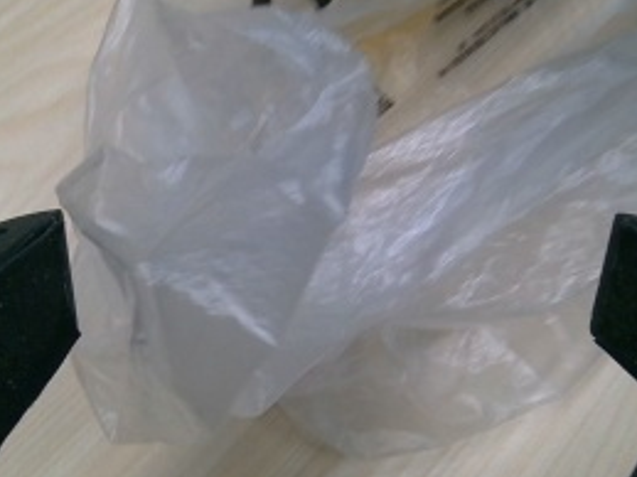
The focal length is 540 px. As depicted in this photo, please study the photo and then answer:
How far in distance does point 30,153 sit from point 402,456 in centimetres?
17.3

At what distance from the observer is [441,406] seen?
0.186 metres

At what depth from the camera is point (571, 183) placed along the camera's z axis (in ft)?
0.716

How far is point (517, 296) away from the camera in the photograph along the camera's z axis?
0.662 feet

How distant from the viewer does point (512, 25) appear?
24.6 centimetres

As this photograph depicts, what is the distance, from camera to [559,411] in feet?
0.627

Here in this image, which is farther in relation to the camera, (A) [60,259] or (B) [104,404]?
(B) [104,404]

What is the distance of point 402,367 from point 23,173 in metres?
0.156

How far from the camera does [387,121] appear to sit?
8.74 inches

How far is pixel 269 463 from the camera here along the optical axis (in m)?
0.173

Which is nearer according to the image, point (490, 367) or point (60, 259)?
point (60, 259)

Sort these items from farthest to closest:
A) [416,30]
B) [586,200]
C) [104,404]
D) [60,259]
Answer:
[416,30] → [586,200] → [104,404] → [60,259]

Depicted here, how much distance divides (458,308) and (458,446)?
1.84 inches

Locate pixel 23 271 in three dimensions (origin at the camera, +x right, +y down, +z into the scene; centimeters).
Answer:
(-4.3, 0.5, 7.5)

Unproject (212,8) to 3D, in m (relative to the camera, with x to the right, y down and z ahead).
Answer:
(-0.047, -0.102, 0.232)

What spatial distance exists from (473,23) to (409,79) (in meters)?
0.045

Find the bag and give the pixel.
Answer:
(266, 239)

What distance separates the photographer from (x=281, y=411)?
17.9 centimetres
